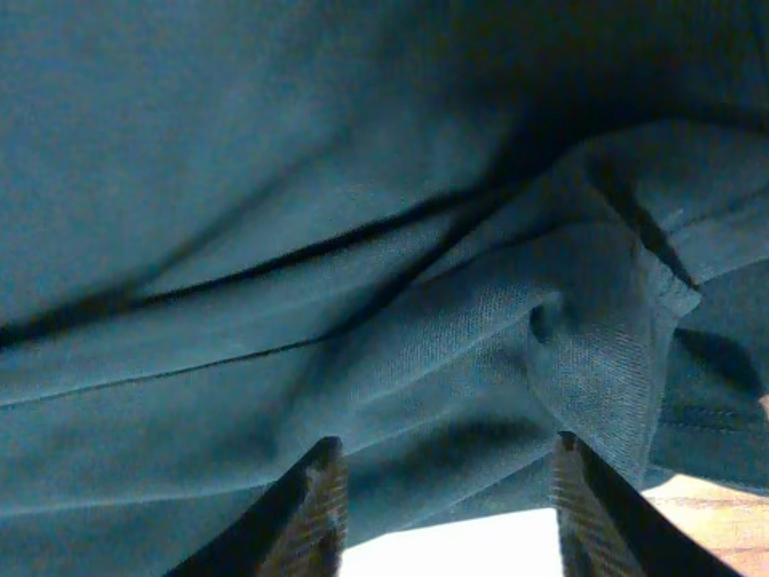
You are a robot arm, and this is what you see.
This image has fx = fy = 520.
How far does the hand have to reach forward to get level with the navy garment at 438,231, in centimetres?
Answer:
The navy garment at 438,231 is 7.0 cm ahead.
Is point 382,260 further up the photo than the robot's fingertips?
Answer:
Yes.
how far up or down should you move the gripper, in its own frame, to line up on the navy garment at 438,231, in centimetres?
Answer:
Move the gripper 2.3 cm up.
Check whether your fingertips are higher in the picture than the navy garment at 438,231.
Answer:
No.
